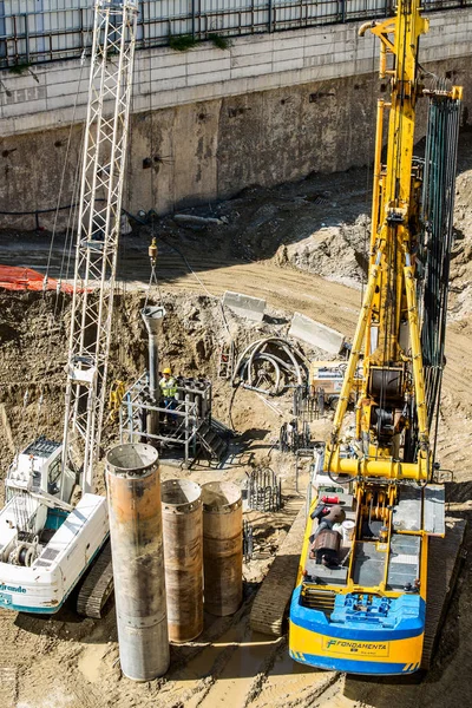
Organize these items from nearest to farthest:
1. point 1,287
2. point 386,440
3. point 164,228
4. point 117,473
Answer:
point 117,473
point 386,440
point 1,287
point 164,228

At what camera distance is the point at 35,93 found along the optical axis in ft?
124

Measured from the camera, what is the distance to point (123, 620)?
22703 mm

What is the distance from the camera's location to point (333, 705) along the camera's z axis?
73.9 feet

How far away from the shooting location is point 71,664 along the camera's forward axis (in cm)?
2409

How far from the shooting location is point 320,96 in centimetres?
4672

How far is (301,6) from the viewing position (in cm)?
4575

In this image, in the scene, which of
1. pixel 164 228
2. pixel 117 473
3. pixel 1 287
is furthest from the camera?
pixel 164 228

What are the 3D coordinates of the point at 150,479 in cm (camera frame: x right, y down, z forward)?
(-167, 245, 2130)

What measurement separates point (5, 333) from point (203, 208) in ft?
42.1

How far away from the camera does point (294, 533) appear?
27125mm

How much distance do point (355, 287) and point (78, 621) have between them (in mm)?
18161

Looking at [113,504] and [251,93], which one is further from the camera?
[251,93]

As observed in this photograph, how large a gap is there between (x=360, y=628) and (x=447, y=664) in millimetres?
3474

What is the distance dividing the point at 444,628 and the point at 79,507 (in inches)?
358

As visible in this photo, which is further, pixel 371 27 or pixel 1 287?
pixel 1 287

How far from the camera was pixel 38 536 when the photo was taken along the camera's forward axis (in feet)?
87.9

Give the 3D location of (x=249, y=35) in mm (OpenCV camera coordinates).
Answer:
(539, -12628, 43344)

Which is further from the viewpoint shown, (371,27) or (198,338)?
(198,338)

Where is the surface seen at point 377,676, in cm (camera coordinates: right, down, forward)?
(300, 686, 2319)

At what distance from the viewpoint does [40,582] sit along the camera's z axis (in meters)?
24.2

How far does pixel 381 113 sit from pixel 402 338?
5106 mm

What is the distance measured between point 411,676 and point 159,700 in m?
5.34
